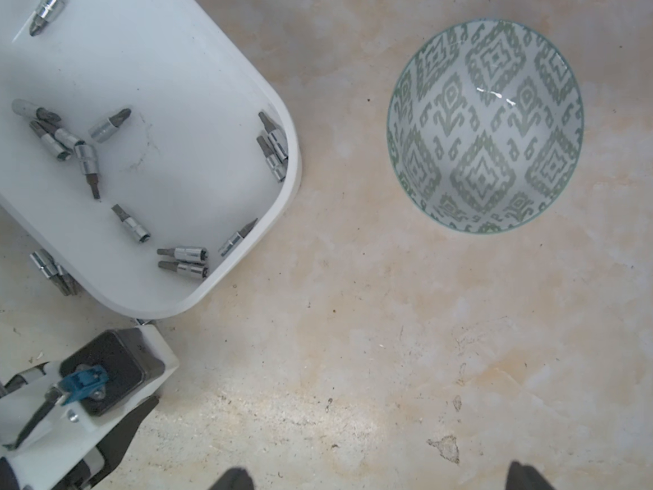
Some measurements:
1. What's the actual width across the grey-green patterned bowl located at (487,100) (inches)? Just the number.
4.7
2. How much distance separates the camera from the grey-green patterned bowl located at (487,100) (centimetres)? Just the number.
26.8
